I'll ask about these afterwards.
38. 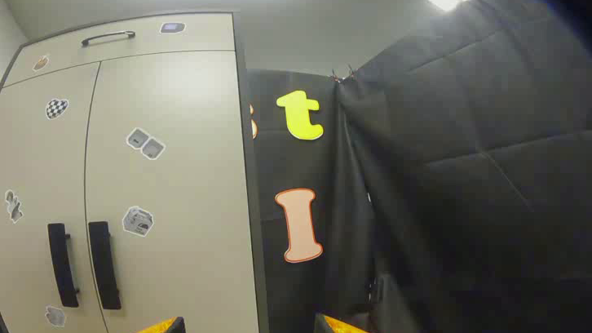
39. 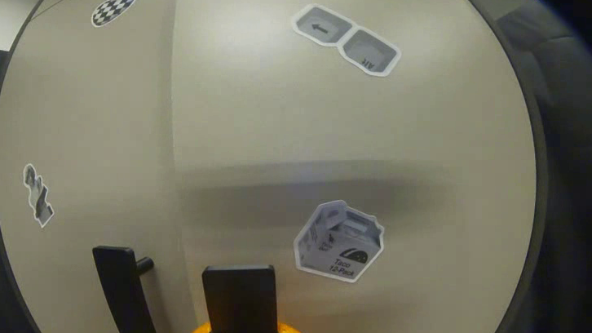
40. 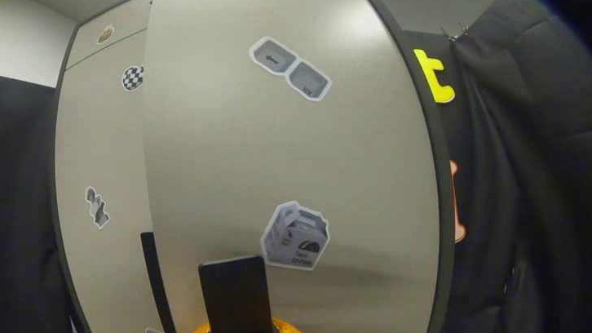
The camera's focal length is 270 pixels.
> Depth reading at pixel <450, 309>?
From the lens, pixel <450, 309> is about 706 mm away.
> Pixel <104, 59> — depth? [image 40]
The depth of pixel <104, 59> is 288 mm.
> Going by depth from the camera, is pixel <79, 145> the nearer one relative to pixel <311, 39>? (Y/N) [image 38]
Y
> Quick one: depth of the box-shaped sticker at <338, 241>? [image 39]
The camera sees the box-shaped sticker at <338, 241> at a depth of 129 mm.
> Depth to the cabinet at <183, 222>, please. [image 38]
By my estimate, the cabinet at <183, 222> is 326 mm from the camera.
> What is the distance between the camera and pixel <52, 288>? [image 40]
From the lens, pixel <52, 288> is about 544 mm away.
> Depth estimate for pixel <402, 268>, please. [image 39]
Relative to the camera, pixel <402, 268> sits at a depth of 132 mm.
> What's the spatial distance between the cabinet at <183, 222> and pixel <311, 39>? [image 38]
In the real scene, the cabinet at <183, 222> and pixel <311, 39> are separated by 1449 mm, point to point.
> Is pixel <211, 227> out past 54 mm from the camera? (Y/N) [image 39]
Y
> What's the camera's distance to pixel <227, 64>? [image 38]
The distance between the lens and pixel <227, 64> is 425 mm.
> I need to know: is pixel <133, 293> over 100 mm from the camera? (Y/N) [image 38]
Y
